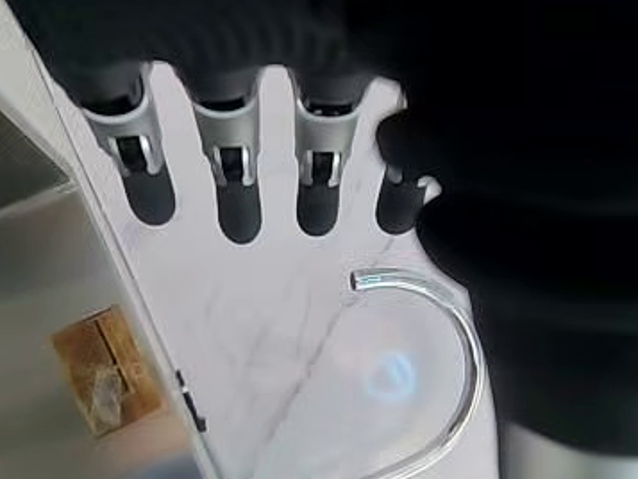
**Does the spot at <92, 70> sit beyond the 130 millimetres mark from the camera? (yes/no)**
No.

**distance from camera to the spot at <236, 297>? Give it in mm.**
Somewhere near 644 millimetres.

**does the spot at <168, 236> exceed 500 millimetres in distance from the camera
(yes/no)**
Yes.

**Camera-to-spot at <68, 81> range? Give it in mm.**
About 104 millimetres.

**What's the depth of the spot at <435, 453> in this frame? Give it in mm.**
Roughly 553 millimetres.

**closer one? the spot at <313, 204> / the spot at <243, 124>**
Closer: the spot at <243, 124>

**Next, the distance between the spot at <243, 124> and the spot at <435, 453>. Give it in mm.**
They're about 504 millimetres apart.

